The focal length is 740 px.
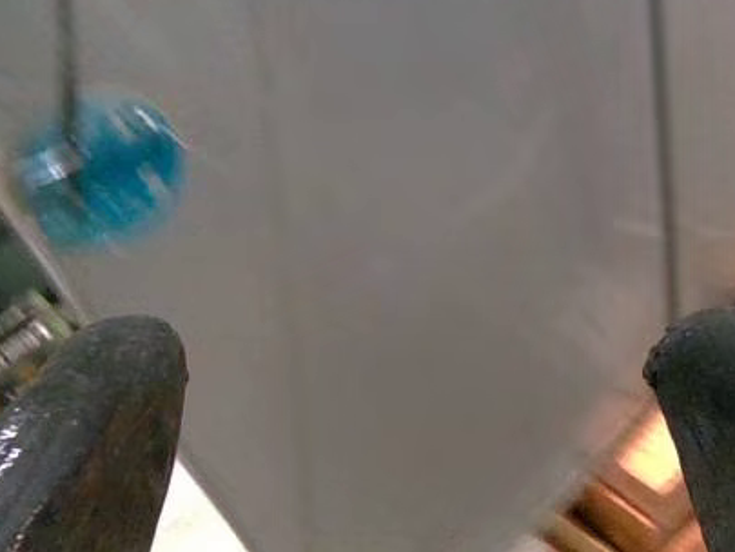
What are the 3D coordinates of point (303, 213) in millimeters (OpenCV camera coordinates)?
(-32, -31, 374)

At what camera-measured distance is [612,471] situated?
2.376 feet

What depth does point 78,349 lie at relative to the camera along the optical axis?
8.4 cm

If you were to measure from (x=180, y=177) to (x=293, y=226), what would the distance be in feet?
0.21

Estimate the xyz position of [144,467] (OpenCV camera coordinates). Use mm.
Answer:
(-25, 22, 82)

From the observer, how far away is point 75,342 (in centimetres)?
8.7

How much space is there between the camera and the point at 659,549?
73.4 cm

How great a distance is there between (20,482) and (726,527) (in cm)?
7.5

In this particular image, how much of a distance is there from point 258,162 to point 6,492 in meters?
0.30

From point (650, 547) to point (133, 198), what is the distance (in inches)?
25.85

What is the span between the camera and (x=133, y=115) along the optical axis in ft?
1.02

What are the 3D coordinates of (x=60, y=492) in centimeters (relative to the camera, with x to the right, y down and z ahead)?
(-2.7, 1.9, 6.3)

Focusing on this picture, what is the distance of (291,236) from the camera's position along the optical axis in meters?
0.37

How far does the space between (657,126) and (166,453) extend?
1.727 ft

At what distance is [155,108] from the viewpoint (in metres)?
0.32

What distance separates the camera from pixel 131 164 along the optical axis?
1.041ft

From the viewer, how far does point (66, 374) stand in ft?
0.26
